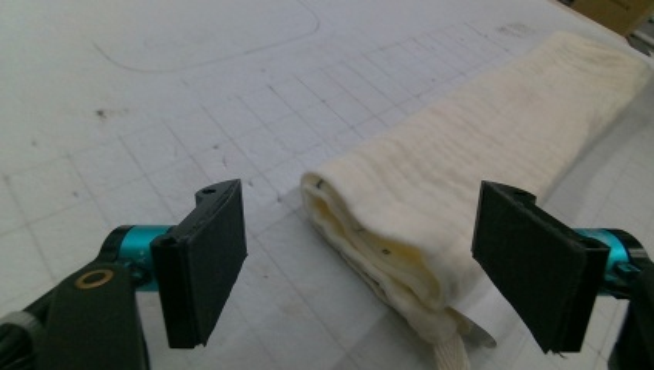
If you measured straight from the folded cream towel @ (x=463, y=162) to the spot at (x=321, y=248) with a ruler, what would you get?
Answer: About 77 mm
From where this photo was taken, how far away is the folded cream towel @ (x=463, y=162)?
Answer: About 155 mm
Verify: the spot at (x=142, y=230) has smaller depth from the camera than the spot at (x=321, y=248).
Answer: Yes
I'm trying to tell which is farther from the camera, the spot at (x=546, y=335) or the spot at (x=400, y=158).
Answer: The spot at (x=400, y=158)
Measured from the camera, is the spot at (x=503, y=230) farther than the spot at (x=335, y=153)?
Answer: No
